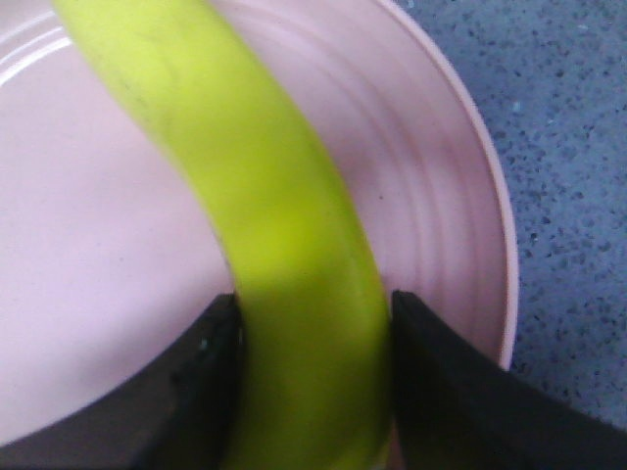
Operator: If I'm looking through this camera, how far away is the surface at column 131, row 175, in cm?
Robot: Approx. 14.2cm
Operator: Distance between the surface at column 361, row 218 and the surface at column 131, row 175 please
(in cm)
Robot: Approx. 6.9cm
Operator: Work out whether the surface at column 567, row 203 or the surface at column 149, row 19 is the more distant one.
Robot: The surface at column 567, row 203
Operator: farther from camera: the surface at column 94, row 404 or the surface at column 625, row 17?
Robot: The surface at column 625, row 17
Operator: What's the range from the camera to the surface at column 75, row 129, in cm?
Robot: Approx. 14.5cm
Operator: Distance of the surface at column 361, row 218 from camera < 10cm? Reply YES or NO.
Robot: NO
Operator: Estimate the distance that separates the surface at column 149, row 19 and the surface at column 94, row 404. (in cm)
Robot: Approx. 8.5cm
